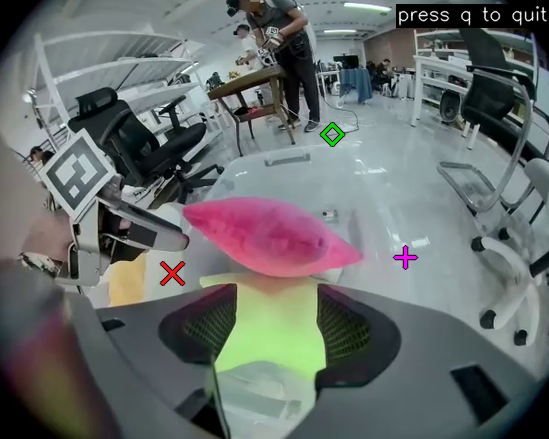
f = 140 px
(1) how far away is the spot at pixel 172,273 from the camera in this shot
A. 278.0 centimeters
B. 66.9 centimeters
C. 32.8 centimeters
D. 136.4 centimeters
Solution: C
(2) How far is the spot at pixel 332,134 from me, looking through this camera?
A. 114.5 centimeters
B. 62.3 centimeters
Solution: A
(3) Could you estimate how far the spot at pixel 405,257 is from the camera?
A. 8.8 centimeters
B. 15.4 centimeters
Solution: B
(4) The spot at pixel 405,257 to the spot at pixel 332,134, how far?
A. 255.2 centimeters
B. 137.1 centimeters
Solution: B
